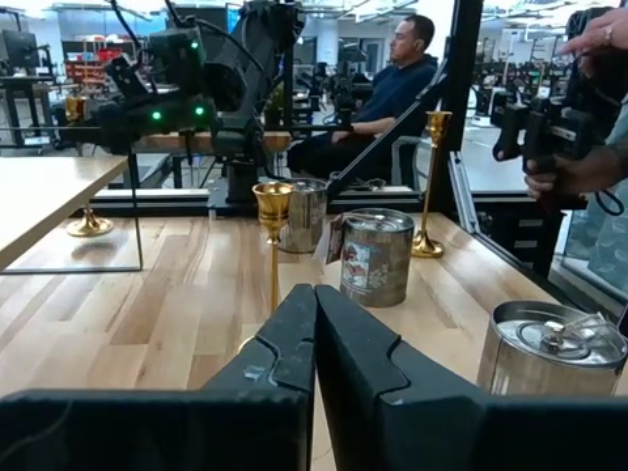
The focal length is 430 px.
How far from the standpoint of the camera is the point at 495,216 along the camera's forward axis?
2.685 feet

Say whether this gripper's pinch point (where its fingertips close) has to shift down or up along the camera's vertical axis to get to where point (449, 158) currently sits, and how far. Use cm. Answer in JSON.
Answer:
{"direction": "up", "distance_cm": 15.6}

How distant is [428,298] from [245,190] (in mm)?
375

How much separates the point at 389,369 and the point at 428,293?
18.74 inches

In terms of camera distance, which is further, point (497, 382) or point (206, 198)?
point (206, 198)

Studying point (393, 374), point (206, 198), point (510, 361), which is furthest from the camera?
point (206, 198)

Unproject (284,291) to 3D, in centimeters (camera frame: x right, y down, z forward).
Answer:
(-3.7, 6.8, 52.1)

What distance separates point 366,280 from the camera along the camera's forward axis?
480 mm

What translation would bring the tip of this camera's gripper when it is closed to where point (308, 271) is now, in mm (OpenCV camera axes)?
(-10, 28, 461)

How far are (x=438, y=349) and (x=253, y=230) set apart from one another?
0.356 metres

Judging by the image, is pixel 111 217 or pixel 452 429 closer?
pixel 452 429

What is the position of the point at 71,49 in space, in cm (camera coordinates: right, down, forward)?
(-178.4, -137.2, 296.1)

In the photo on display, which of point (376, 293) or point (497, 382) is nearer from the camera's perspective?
point (497, 382)

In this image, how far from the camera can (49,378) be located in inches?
13.69

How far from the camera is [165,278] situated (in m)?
0.522

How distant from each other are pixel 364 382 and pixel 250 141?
627 millimetres

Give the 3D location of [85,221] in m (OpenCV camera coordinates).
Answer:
(-0.372, -0.023, 0.660)

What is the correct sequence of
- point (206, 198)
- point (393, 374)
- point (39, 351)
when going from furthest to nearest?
1. point (206, 198)
2. point (39, 351)
3. point (393, 374)

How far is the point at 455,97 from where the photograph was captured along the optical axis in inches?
29.22

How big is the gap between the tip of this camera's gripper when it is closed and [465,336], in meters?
0.375

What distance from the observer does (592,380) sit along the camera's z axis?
251mm

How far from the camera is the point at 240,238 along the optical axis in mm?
646

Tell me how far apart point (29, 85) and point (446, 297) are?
11.304 ft

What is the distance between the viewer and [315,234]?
2.075 feet

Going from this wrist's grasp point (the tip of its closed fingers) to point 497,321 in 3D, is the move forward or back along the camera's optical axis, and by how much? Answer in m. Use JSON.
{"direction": "forward", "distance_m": 0.174}

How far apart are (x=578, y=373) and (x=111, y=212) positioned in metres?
0.697

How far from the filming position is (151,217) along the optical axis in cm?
71.6
